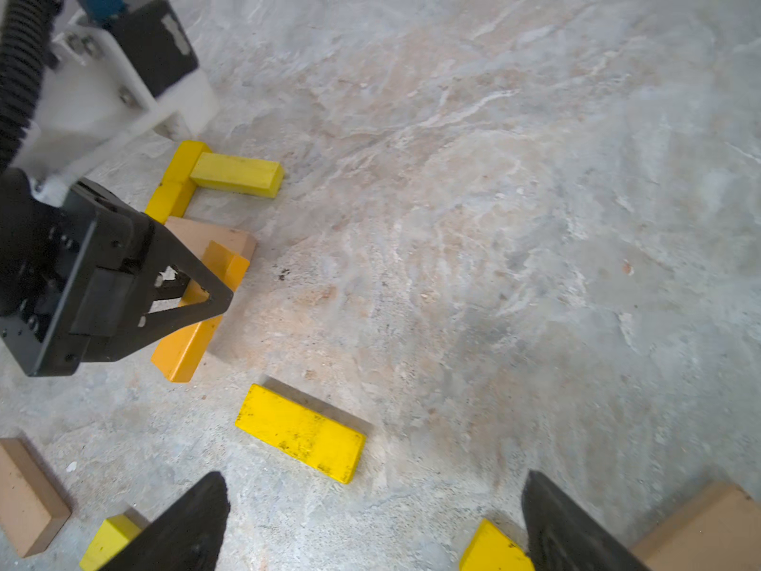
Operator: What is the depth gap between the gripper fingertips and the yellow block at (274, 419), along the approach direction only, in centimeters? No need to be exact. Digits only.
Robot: 11
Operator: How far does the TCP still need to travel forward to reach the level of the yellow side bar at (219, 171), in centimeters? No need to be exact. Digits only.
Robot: 27
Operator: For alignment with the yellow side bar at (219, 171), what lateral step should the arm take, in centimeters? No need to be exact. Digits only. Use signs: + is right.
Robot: -15
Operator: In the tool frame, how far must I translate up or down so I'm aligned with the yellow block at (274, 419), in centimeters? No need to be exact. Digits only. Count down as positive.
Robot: 8
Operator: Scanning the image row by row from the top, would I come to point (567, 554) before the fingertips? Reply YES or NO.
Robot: NO
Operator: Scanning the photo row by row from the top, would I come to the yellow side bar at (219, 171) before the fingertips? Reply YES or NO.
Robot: YES
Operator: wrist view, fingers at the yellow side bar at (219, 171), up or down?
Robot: up
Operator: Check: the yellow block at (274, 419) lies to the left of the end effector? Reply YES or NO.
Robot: YES
